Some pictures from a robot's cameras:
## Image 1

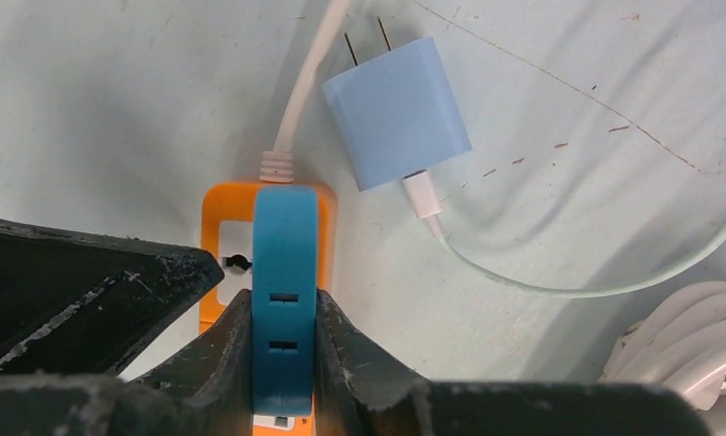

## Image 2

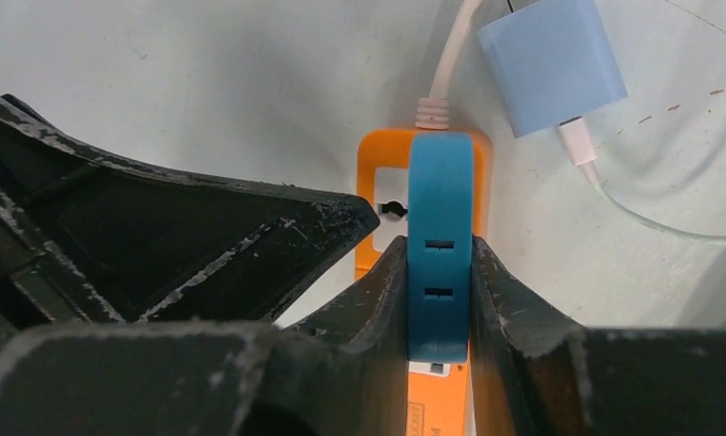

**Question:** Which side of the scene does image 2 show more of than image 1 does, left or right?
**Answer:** left

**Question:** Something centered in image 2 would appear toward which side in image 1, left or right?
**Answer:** left

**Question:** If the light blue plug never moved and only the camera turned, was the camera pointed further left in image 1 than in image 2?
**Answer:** no

